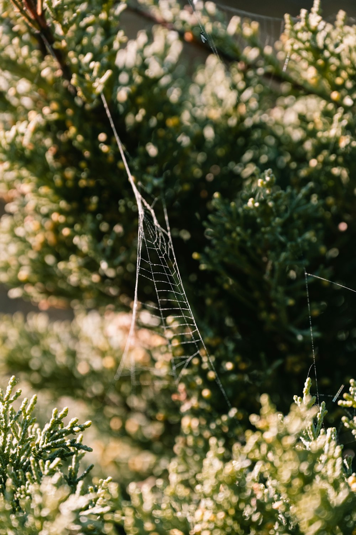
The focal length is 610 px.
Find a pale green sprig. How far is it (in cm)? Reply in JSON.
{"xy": [312, 423], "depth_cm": 30.2}
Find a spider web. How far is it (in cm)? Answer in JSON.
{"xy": [164, 294], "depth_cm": 41.3}
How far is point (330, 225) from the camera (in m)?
0.407
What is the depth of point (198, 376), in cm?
37.9
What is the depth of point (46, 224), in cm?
43.3
